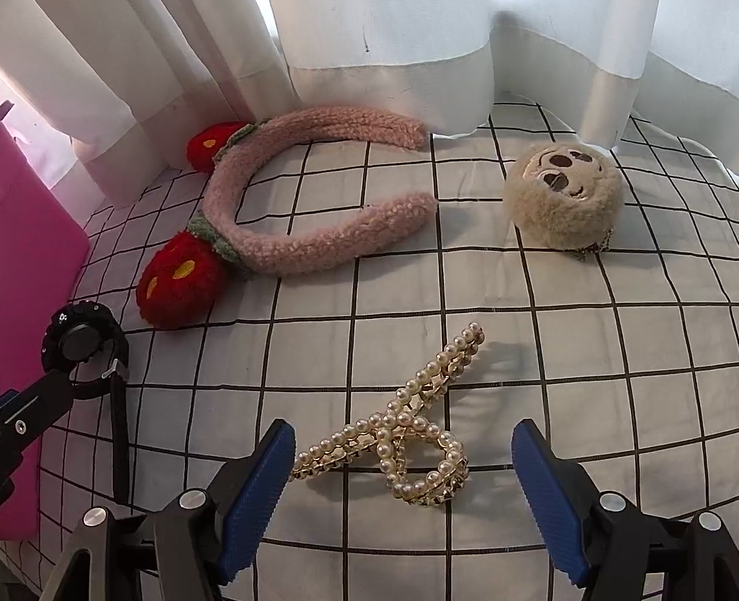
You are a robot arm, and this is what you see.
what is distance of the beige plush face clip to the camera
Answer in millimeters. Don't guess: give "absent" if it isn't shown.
156

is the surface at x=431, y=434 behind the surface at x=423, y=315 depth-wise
nope

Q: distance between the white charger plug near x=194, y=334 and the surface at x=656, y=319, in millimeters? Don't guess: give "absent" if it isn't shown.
absent

